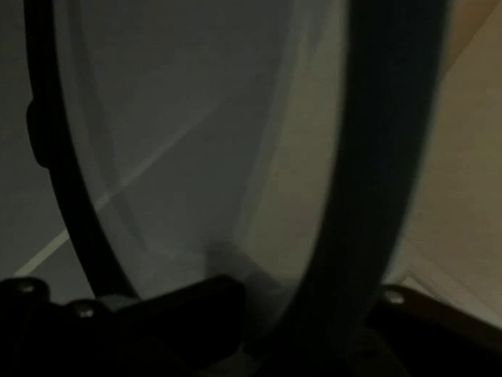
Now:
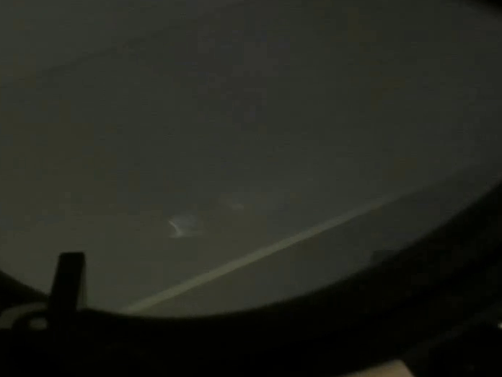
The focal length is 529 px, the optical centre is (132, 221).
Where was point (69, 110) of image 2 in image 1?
out of view
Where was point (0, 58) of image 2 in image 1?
out of view
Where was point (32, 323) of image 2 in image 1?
on the gripper
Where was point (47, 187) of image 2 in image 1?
out of view
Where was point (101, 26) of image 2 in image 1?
out of view
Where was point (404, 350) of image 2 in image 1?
on the gripper
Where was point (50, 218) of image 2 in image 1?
out of view
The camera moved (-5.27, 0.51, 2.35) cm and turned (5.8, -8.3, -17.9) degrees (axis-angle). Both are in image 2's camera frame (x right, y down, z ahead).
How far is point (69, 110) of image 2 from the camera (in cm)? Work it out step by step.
Match in image 1: out of view, so can't triangulate
Depth ≈ 41.5 cm
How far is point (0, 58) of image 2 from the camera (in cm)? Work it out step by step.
Match in image 1: out of view, so can't triangulate
Depth ≈ 40.9 cm
